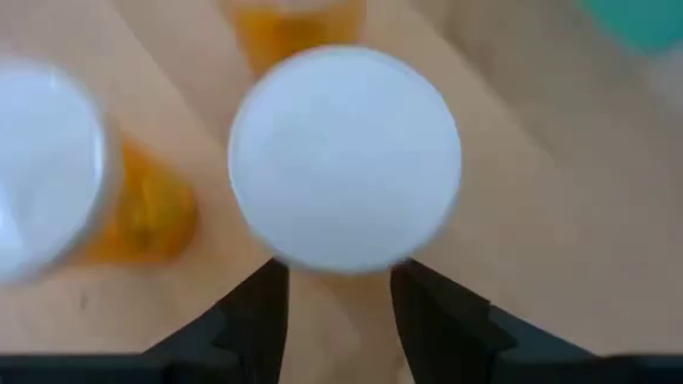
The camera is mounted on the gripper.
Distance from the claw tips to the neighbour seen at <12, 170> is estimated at 83 mm.
